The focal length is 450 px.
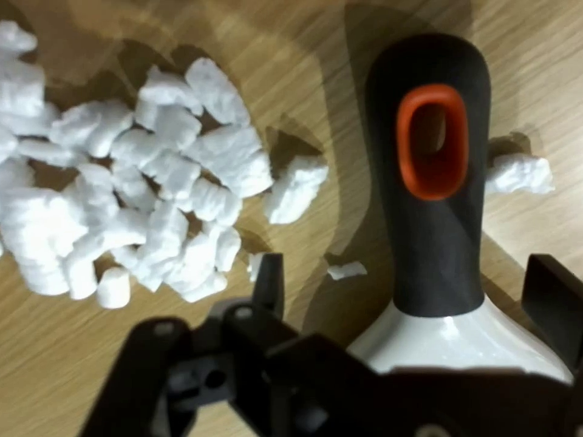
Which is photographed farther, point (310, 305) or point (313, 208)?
point (310, 305)

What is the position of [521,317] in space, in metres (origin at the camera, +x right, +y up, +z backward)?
(0.115, -0.049, -0.216)

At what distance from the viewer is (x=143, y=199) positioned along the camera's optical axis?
17.7 centimetres

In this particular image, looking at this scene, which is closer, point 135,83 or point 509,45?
point 509,45

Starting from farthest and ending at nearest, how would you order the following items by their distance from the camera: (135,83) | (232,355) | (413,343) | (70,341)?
(70,341), (413,343), (135,83), (232,355)

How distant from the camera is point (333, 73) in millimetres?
146

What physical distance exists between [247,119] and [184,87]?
2.3 centimetres

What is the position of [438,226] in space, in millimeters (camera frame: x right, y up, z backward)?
(50, -3, -149)

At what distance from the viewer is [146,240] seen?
7.21 inches

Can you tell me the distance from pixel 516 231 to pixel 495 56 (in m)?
0.08

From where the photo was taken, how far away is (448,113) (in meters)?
0.13

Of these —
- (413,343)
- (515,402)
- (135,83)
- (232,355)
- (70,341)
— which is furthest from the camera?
(70,341)

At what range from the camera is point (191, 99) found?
0.15 m

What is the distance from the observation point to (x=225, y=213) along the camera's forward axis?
17.9 centimetres

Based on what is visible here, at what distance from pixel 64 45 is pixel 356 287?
0.502ft

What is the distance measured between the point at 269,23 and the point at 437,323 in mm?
126

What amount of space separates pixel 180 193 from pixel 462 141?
0.10 meters

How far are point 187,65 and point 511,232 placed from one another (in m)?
0.14

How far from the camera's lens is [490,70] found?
0.14 metres

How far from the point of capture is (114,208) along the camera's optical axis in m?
0.17

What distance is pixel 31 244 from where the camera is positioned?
0.18m

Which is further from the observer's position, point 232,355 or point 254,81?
point 254,81

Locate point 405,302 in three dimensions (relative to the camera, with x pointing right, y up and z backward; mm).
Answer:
(46, -34, -176)
